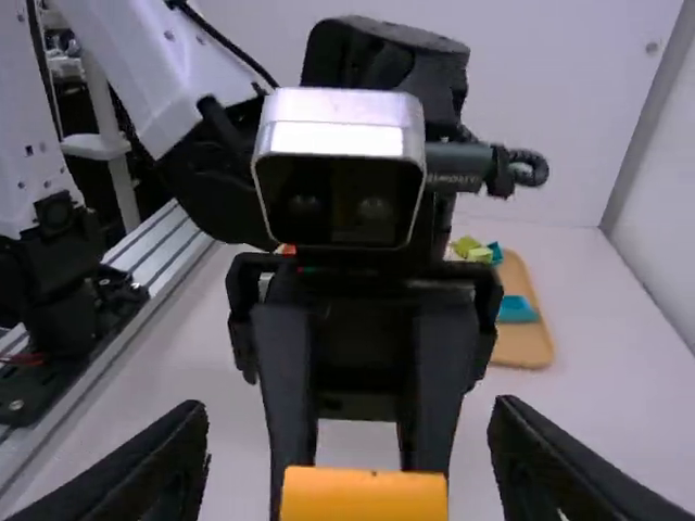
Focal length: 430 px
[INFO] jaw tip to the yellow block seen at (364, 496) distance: 0.02 m
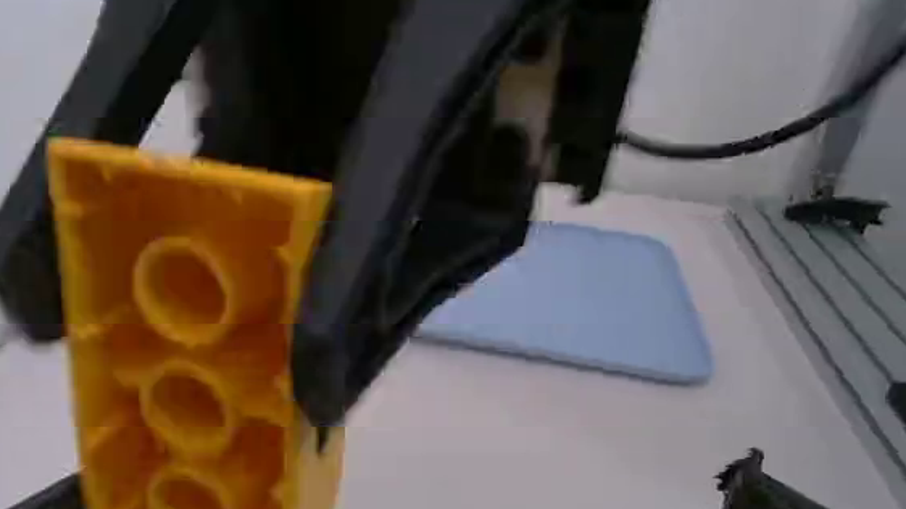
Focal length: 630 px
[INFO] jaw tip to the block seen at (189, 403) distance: 0.04 m
